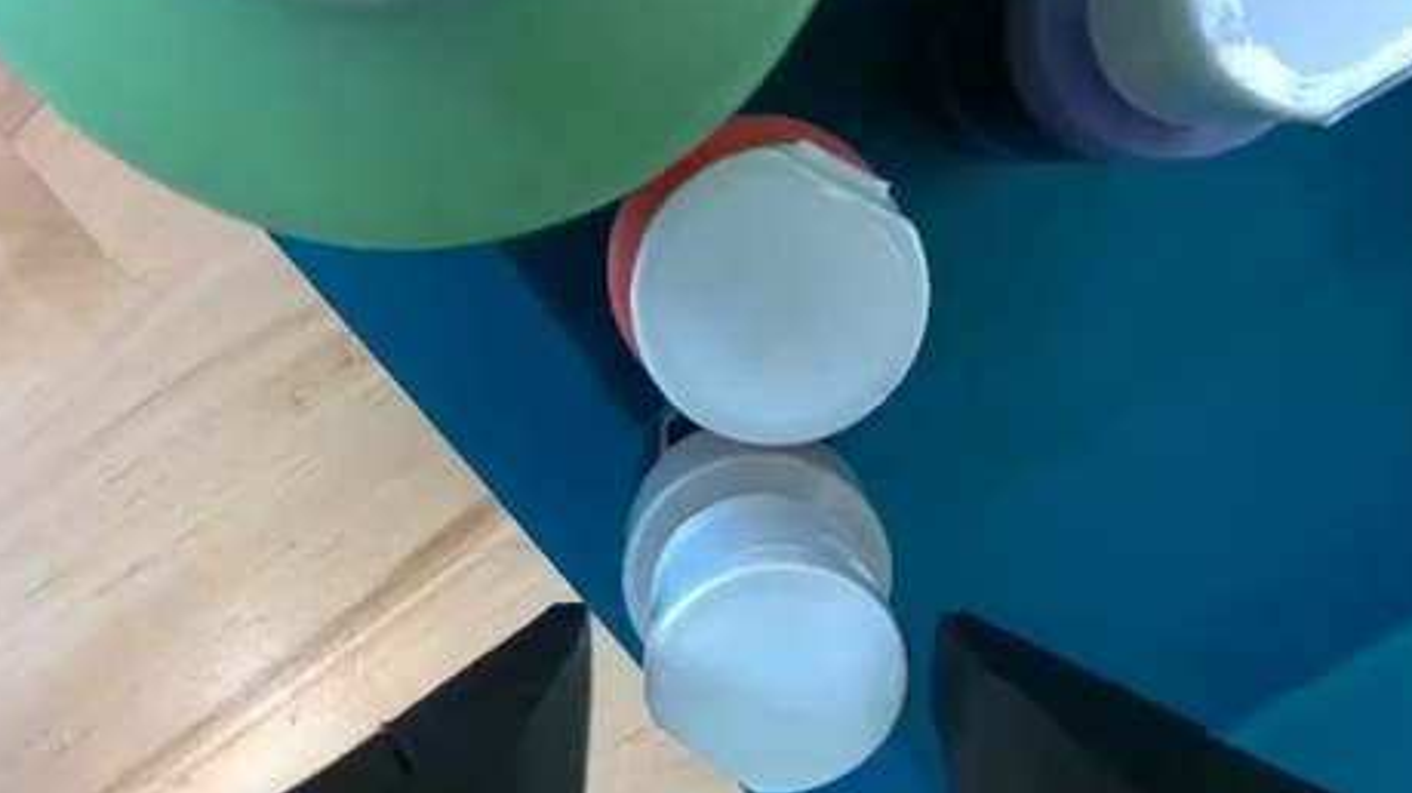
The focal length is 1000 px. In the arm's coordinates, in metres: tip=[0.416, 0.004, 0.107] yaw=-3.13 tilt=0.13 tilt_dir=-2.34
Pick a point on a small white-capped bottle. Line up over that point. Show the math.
Small white-capped bottle: at (761, 619)
Spot straight below the gripper: (765, 648)
Error right in the picture ≈ -0.002 m
Error up in the picture ≈ 0.007 m
Picture right, in the arm's axes = (cos(yaw), sin(yaw)) = (cos(-3.13), sin(-3.13)) = (-1.000, -0.012)
Picture up, in the arm's axes = (-sin(yaw), cos(yaw)) = (0.012, -1.000)
Move = error right · picture right + error up · picture up = -0.002 · (-1.000, -0.012) + 0.007 · (0.012, -1.000) = (0.002, -0.007) m
Goal = tip + move = (0.416, 0.004) + (0.002, -0.007) = (0.418, -0.003) m
Length of the move = √(0.002² + (-0.007)²) = 0.007 m
Lined up before the move (within 0.02 m)? 0.007 < 0.02, so yes
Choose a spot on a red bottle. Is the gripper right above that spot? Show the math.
Red bottle: at (773, 278)
Spot straight below the gripper: (765, 648)
Error right in the picture ≈ -0.002 m
Error up in the picture ≈ 0.041 m
Picture right, in the arm's axes = (cos(yaw), sin(yaw)) = (cos(-3.13), sin(-3.13)) = (-1.000, -0.012)
Picture up, in the arm's axes = (-sin(yaw), cos(yaw)) = (0.012, -1.000)
Move = error right · picture right + error up · picture up = -0.002 · (-1.000, -0.012) + 0.041 · (0.012, -1.000) = (0.002, -0.041) m
Goal = tip + move = (0.416, 0.004) + (0.002, -0.041) = (0.418, -0.037) m
Length of the move = √(0.002² + (-0.041)²) = 0.041 m
Lined up (within 0.02 m)? 0.041 ≥ 0.02, so no
